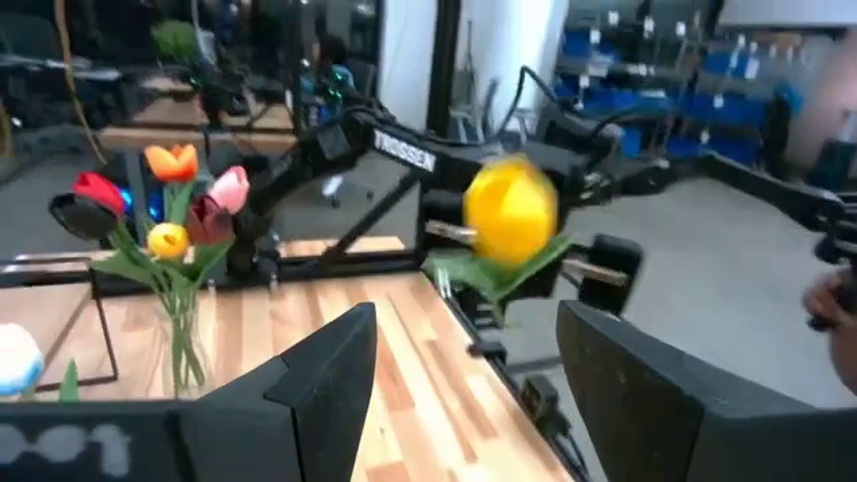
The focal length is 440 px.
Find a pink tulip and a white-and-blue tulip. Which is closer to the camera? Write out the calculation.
Pink tulip: pixel (230, 188), depth ≈ 40.8 cm
White-and-blue tulip: pixel (22, 359), depth ≈ 29.2 cm
Compare the depths: 29.2 < 40.8
Answer: white-and-blue tulip
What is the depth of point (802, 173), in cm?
525.8
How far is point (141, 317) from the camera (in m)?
0.69
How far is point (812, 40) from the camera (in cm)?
491.4
